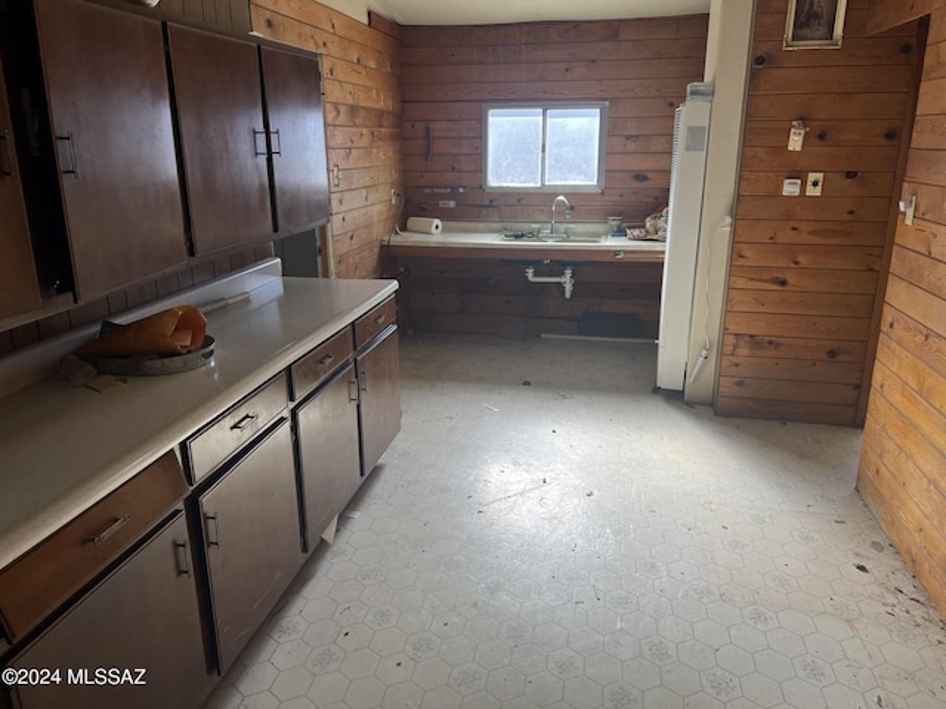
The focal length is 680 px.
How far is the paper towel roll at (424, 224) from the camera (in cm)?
502.0
